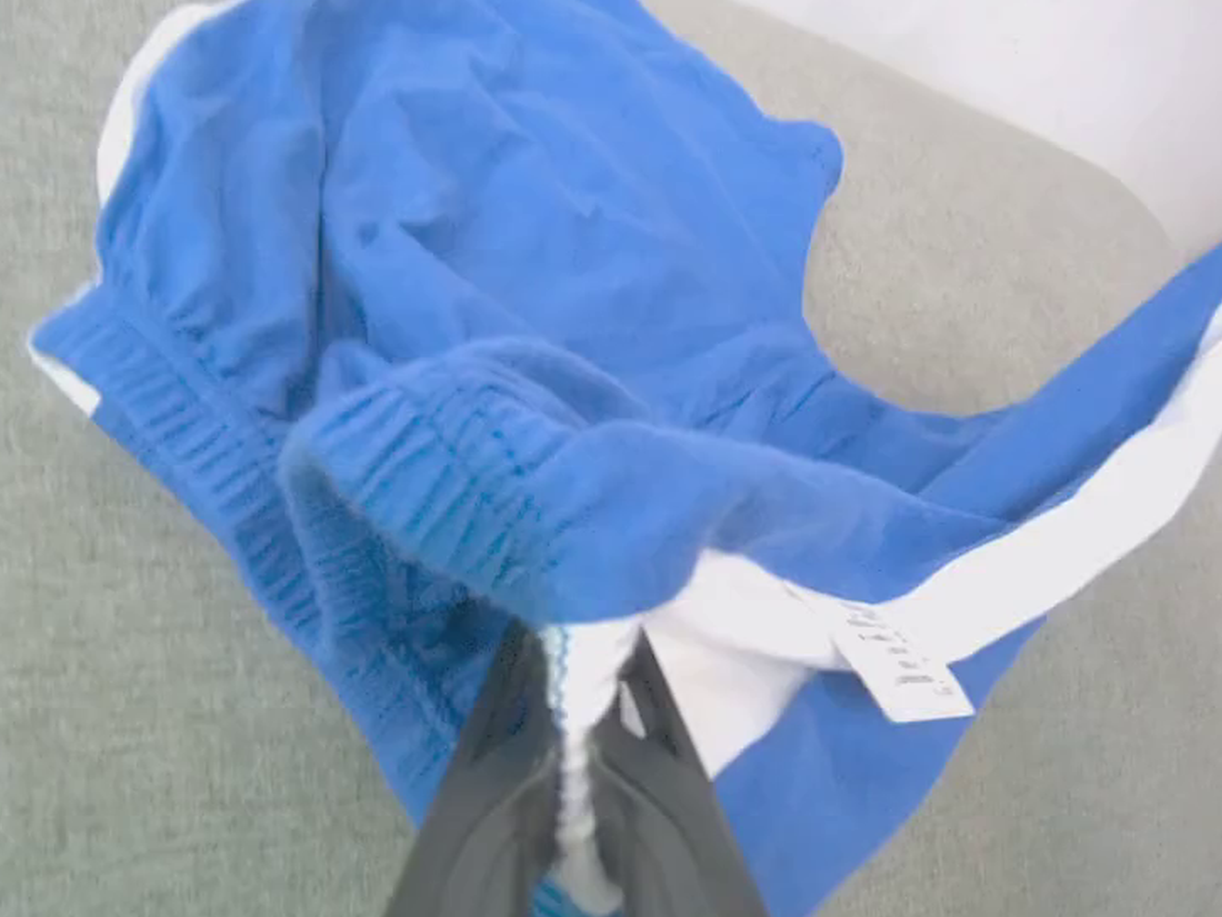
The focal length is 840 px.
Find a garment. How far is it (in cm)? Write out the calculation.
Pixel: (327, 366)
Opposite edges: (98, 246), (1097, 572)
Apparent span = √((1097 − 98)² + (572 − 246)²) = 1051 px
True span ≈ 20.8 cm
Distance = focal length × true span / apparent span = 840 × 20.8 / 1051 = 16.6 cm
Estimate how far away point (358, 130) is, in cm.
21.4
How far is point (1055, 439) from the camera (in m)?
0.202
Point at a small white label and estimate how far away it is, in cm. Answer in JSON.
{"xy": [912, 681], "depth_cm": 13.4}
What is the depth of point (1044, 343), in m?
0.406
